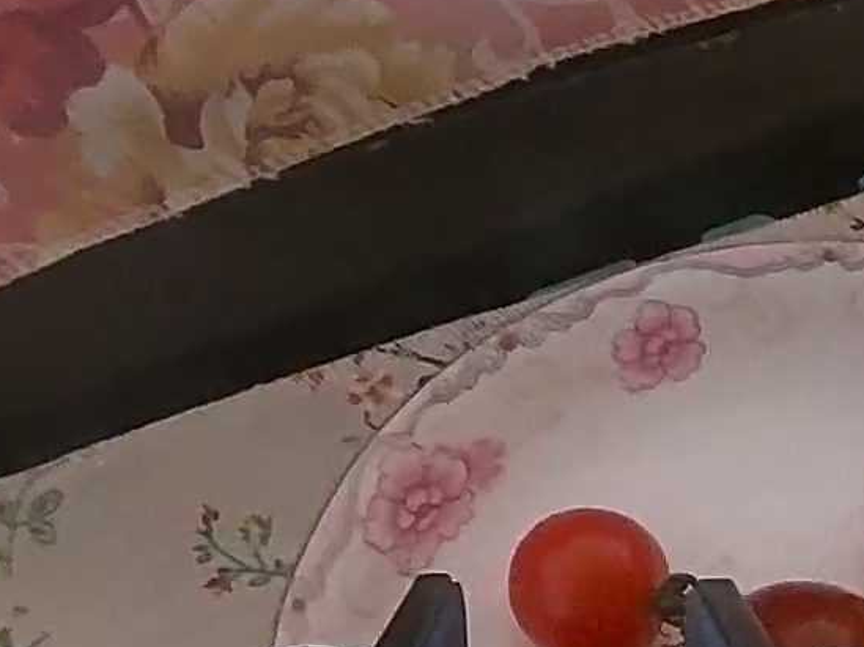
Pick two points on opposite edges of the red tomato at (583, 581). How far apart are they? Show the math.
True size ≈ 2.7 cm
Edge pixels: (509, 569), (658, 594)
Apparent size = √((658 - 509)² + (594 - 569)²) = 151 px
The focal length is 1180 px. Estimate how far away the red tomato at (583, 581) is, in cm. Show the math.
Depth = focal length × true size / apparent size = 1180 × 2.7 / 151 = 21.1 cm
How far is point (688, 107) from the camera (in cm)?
27.9
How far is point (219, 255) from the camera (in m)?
0.262
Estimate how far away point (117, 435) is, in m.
0.271
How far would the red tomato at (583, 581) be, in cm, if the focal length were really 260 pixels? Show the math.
Depth = focal length × true size / apparent size = 260 × 2.7 / 151 = 4.6 cm
